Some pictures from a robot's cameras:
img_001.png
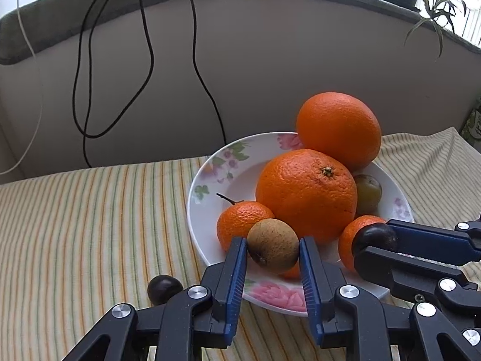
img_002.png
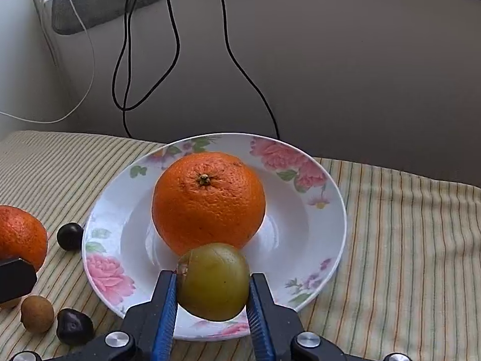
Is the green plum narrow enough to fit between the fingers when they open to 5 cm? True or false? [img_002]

true

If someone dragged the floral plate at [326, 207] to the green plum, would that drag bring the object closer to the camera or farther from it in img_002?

closer

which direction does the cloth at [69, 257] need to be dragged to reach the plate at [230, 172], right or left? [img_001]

right

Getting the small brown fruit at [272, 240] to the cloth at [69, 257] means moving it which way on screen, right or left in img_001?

left

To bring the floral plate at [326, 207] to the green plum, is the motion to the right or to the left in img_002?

left

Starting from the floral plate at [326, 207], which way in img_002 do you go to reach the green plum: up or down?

down

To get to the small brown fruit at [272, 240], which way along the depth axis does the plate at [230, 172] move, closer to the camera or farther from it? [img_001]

closer

